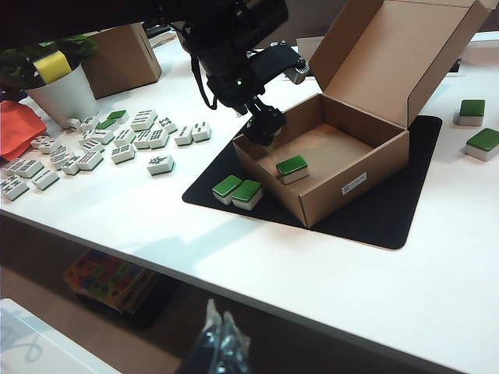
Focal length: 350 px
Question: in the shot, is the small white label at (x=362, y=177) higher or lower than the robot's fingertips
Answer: higher

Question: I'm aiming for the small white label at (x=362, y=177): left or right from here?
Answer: right

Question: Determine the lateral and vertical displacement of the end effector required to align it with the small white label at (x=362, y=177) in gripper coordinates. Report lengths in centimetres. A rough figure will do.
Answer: right by 15 cm / down by 16 cm

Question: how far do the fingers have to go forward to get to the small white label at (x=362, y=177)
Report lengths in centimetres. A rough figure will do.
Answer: 36 cm

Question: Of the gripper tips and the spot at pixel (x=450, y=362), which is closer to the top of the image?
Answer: the gripper tips

